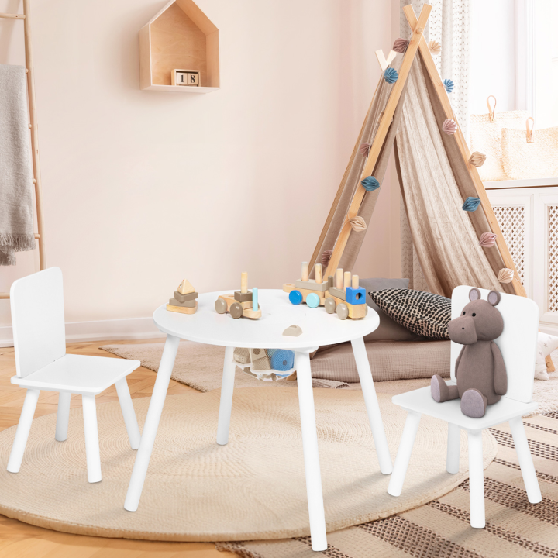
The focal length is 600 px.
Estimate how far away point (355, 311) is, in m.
1.555
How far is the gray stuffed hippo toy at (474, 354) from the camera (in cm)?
148.8
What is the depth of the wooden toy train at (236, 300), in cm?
158.8
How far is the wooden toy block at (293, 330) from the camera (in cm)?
138.2
